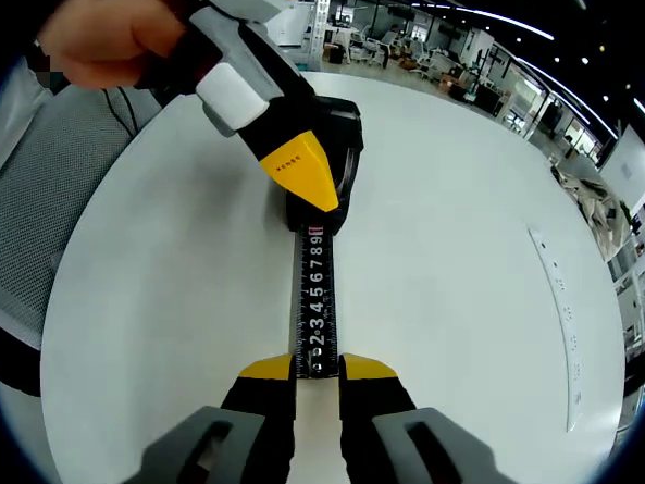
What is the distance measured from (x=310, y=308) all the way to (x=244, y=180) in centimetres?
13.6

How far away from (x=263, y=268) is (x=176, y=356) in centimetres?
8.6

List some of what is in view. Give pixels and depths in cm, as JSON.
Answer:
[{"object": "blade", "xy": [317, 288], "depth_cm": 13.5}, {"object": "case", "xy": [334, 153], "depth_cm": 12.7}]

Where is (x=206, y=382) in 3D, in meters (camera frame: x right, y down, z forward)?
(-0.069, 0.083, 0.106)

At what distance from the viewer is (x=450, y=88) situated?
3.050 m

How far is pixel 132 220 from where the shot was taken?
16.0cm

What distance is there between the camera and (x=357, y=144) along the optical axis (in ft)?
0.419

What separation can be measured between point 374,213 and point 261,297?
0.115 metres

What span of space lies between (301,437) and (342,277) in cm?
10.9

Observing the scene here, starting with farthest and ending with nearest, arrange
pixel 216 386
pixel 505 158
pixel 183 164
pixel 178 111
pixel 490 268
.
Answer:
1. pixel 505 158
2. pixel 178 111
3. pixel 183 164
4. pixel 490 268
5. pixel 216 386

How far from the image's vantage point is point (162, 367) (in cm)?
10.4

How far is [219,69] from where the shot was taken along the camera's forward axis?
0.224 feet

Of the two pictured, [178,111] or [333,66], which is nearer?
[178,111]

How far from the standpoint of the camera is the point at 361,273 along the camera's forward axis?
16.0 centimetres

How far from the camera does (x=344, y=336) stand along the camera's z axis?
134mm

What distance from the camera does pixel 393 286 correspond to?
0.157 metres

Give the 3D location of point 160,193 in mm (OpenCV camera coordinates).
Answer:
(-157, -49, 181)

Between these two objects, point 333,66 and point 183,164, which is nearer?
point 183,164
